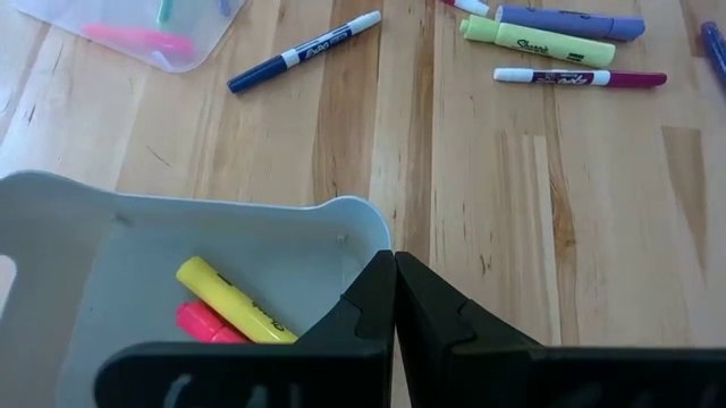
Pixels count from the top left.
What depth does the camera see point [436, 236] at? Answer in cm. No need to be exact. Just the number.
25

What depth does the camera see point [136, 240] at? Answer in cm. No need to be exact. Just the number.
24

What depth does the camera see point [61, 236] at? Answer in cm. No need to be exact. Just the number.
21

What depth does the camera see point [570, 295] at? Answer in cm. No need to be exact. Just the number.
24

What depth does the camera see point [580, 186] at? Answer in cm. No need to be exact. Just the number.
27

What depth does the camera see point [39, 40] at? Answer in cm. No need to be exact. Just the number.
29

